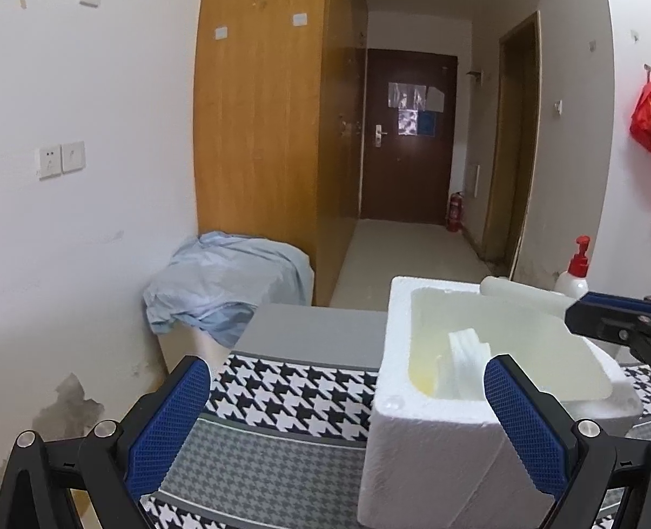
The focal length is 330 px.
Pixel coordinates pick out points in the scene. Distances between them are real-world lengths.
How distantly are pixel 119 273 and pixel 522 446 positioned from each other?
47.80 inches

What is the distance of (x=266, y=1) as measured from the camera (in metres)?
1.078

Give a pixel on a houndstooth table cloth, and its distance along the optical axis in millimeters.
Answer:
(279, 430), 324 millimeters

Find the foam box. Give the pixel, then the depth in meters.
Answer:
(425,467), 0.160 meters

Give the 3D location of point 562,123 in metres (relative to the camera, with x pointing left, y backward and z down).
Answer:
(-1.280, -1.351, -0.771)

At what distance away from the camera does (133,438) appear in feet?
0.218

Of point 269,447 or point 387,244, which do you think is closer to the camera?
point 269,447

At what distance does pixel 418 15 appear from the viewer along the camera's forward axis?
9.576 feet

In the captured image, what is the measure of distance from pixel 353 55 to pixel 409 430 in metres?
2.586

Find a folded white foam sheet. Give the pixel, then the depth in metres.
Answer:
(468,360), 0.245 metres

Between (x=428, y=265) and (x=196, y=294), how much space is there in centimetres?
205.4

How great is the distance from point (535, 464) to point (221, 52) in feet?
5.192

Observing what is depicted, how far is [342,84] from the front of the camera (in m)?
1.813

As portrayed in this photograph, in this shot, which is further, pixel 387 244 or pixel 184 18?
pixel 387 244

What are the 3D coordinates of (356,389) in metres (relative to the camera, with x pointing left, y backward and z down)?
(-0.037, -0.386, 0.153)

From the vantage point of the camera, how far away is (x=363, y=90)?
129.84 inches

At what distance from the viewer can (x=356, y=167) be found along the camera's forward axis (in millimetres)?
3120

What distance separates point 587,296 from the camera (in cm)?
15.1

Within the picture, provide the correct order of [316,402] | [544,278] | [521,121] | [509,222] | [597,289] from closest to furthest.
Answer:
[316,402], [597,289], [544,278], [521,121], [509,222]

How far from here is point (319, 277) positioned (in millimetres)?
1643
